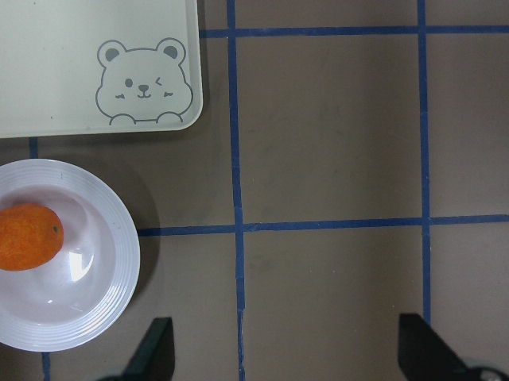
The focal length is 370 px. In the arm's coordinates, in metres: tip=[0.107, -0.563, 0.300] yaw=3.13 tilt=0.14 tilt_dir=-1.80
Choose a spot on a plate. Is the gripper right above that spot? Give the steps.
Plate: at (57, 305)
Spot straight below the gripper: (259, 243)
Error right in the image ≈ -0.245 m
Error up in the image ≈ -0.069 m
Image right, in the arm's axes = (cos(yaw), sin(yaw)) = (cos(3.13), sin(3.13)) = (-1.000, 0.012)
Image up, in the arm's axes = (-sin(yaw), cos(yaw)) = (-0.012, -1.000)
Move = error right × image right + error up × image up = -0.245 × (-1.000, 0.012) + (-0.069) × (-0.012, -1.000) = (0.246, 0.066) m
Target = tip + move = (0.107, -0.563) + (0.246, 0.066) = (0.353, -0.497) m
Length of the move = √(0.246² + 0.066²) = 0.255 m
Lined up (within 0.02 m)? 0.255 ≥ 0.02, so no
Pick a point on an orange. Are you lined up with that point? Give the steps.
Orange: at (30, 226)
Spot straight below the gripper: (259, 243)
Error right in the image ≈ -0.243 m
Error up in the image ≈ 0.030 m
Image right, in the arm's axes = (cos(yaw), sin(yaw)) = (cos(3.13), sin(3.13)) = (-1.000, 0.012)
Image up, in the arm's axes = (-sin(yaw), cos(yaw)) = (-0.012, -1.000)
Move = error right × image right + error up × image up = -0.243 × (-1.000, 0.012) + 0.030 × (-0.012, -1.000) = (0.243, -0.033) m
Target = tip + move = (0.107, -0.563) + (0.243, -0.033) = (0.350, -0.596) m
Length of the move = √(0.243² + (-0.033)²) = 0.245 m
Lined up (within 0.02 m)? 0.245 ≥ 0.02, so no
